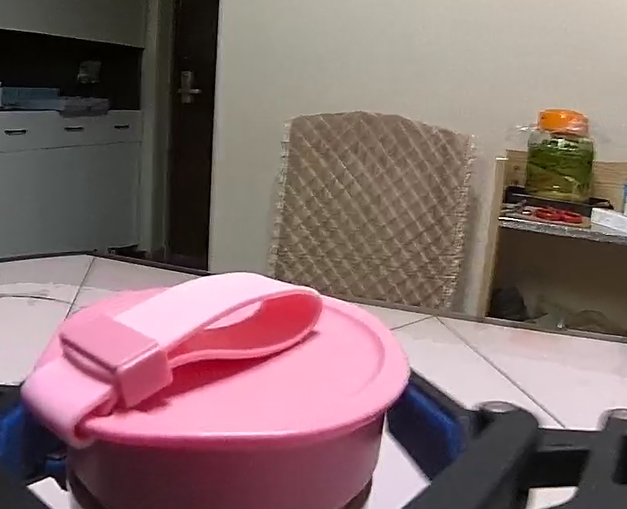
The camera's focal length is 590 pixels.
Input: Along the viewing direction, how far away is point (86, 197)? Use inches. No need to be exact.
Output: 106 in
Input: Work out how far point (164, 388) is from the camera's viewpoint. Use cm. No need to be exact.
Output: 12 cm
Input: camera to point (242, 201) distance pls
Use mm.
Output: 1534 mm
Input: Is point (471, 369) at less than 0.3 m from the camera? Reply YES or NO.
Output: NO
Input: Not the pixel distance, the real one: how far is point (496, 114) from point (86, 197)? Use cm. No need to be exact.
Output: 208 cm
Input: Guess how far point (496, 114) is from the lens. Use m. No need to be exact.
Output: 1.27 m
